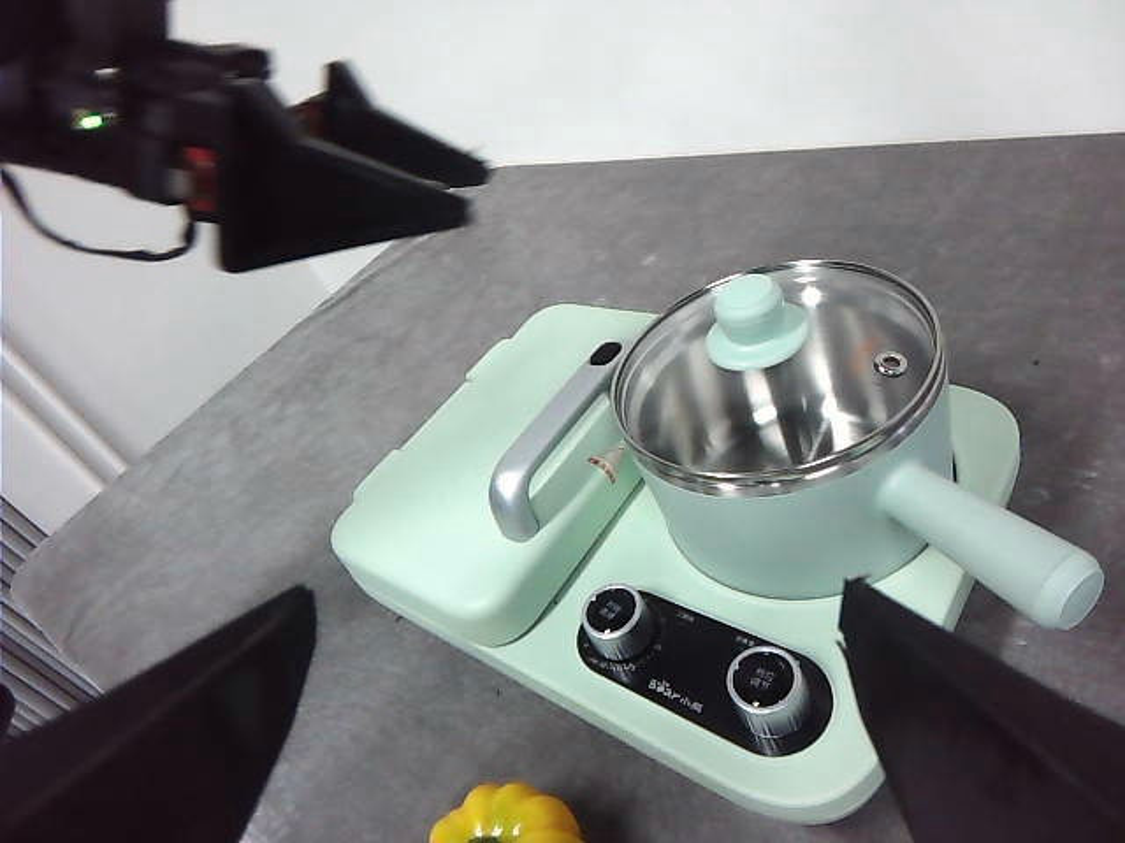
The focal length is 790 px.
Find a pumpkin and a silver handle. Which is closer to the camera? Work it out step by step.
Pumpkin: pixel (514, 812), depth ≈ 36.9 cm
Silver handle: pixel (510, 492), depth ≈ 42.7 cm
Comparison: 36.9 < 42.7
Closer to the camera: pumpkin
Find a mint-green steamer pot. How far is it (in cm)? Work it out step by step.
Position in the image: (818, 360)
Edges: (706, 573), (948, 417)
Size in the image = √((948 - 706)² + (573 - 417)²) = 288 px
Physical size ≈ 13.7 cm
Distance = focal length · physical size / size in the image = 790 · 13.7 / 288 = 37.6 cm
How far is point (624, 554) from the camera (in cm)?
44.9
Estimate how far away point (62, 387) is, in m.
1.386
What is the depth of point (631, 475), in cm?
47.6
